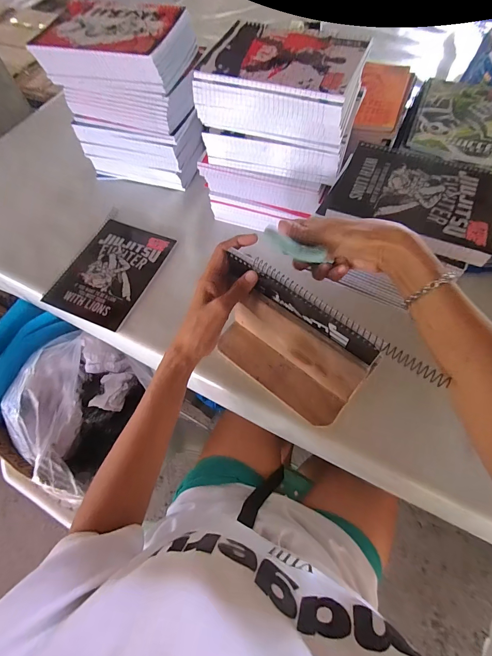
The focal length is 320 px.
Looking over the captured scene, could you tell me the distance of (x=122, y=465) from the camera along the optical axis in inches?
13.44

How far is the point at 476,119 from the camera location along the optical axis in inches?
19.71

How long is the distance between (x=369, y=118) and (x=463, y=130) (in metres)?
0.141

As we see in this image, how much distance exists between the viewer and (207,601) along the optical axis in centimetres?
21.6

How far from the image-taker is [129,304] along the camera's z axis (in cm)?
51.7

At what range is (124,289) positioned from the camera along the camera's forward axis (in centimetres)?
52.8

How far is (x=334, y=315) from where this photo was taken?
0.321 meters

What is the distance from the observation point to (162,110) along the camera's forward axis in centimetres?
49.1

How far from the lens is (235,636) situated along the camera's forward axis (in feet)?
0.658

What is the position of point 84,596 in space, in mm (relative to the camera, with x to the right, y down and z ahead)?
(-111, 185, 222)

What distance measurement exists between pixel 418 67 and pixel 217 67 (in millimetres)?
551

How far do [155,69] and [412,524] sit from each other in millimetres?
1301

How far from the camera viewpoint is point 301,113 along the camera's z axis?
400 millimetres

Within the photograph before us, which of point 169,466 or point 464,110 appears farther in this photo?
point 169,466

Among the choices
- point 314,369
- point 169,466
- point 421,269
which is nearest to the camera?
point 421,269

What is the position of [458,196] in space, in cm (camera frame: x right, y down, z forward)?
(27.0, -16.7, 40.8)

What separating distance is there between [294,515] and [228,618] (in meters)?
0.325

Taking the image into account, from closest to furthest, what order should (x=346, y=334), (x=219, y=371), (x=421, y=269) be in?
(x=421, y=269) → (x=346, y=334) → (x=219, y=371)

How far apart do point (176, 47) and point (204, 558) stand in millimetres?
628

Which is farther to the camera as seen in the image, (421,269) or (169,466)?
(169,466)

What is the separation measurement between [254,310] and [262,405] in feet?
0.438

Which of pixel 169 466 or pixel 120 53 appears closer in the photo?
pixel 120 53

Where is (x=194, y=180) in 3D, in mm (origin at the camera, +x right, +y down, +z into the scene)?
(-99, -284, 620)
